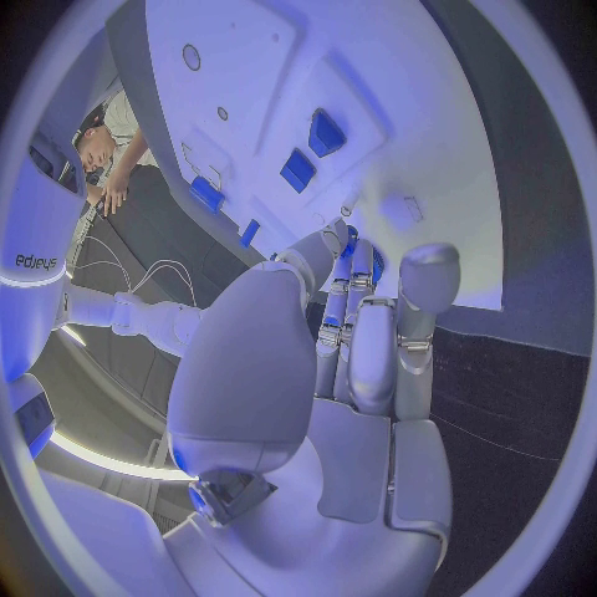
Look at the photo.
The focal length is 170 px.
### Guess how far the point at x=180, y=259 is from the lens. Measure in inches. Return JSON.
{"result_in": 44.9}

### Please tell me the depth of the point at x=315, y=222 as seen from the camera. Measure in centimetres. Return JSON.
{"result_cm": 19.4}

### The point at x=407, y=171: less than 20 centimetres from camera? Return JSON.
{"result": true}

